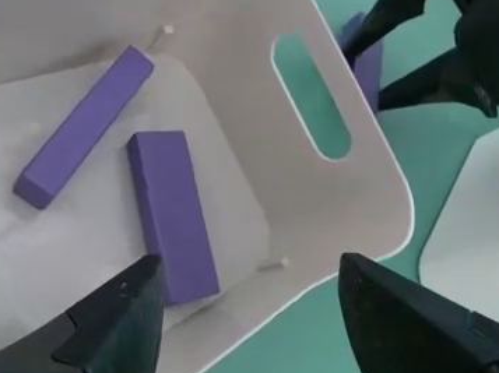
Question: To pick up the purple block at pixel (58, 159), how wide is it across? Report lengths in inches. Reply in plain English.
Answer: Roughly 0.5 inches.

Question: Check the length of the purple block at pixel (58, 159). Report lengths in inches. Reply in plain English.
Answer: It's 3.0 inches long.

